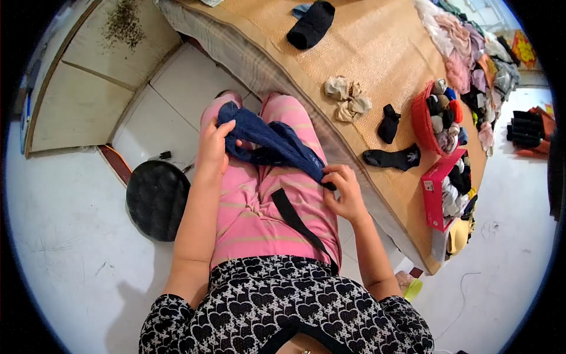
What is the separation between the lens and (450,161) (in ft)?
1.598

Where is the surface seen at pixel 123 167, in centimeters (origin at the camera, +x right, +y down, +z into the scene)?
(-87.5, -4.2, 69.8)

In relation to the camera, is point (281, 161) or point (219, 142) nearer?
point (219, 142)

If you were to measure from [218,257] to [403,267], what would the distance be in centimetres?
161.3

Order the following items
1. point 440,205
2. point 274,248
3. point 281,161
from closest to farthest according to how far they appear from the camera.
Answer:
1. point 274,248
2. point 281,161
3. point 440,205

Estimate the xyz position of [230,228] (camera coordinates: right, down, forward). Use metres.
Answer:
(-0.114, 0.115, 0.366)

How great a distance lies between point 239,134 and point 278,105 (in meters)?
0.137

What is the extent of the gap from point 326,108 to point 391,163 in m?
0.278

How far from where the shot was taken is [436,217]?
1.704 feet

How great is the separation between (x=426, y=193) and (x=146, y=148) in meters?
1.344

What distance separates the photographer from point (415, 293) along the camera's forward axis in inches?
38.07

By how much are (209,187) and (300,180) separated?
191 mm

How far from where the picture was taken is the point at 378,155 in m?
0.490

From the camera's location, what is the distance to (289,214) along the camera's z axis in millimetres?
395

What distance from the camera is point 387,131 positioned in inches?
18.69

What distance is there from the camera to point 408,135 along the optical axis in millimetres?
513

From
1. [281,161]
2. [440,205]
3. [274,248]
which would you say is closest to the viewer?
[274,248]

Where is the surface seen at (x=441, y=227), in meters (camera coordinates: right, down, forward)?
(0.630, 0.209, 0.499)

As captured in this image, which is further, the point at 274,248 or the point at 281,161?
the point at 281,161

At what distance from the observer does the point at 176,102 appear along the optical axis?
81.5 cm

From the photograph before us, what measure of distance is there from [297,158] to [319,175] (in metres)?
0.065

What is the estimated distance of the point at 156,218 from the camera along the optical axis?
1.773ft
